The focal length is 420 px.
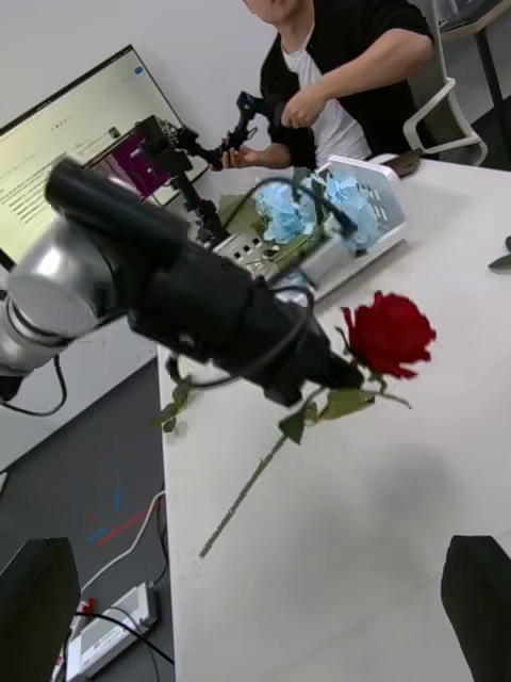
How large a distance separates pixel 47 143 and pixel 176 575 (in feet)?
6.34

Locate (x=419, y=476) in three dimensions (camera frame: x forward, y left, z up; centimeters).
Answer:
(40.9, -16.7, -13.2)

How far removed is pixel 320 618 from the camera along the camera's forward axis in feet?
1.22

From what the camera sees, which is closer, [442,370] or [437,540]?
[437,540]

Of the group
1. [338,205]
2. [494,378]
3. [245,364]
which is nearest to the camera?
[245,364]

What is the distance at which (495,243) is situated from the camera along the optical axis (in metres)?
0.58

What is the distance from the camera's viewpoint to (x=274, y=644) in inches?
14.94

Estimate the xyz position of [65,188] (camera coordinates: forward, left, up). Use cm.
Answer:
(26.5, 11.8, 9.8)

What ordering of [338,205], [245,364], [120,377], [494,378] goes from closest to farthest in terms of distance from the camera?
[245,364] < [494,378] < [338,205] < [120,377]

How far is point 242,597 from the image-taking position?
430 mm

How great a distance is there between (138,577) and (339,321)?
1382 millimetres

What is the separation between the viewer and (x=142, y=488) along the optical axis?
6.312 ft

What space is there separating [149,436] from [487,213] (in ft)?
6.33

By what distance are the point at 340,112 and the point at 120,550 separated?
179.0 cm

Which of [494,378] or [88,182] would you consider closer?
[88,182]

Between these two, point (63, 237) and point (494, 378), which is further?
point (494, 378)

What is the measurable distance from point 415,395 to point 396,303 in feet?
0.58

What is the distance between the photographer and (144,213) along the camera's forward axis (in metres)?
0.28

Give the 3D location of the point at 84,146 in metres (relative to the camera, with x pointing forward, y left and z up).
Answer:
(1.914, 0.763, 0.903)

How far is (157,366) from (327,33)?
2075mm

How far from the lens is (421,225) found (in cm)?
71.8

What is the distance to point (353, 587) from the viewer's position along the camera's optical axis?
0.37 meters

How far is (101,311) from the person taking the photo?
0.29 m
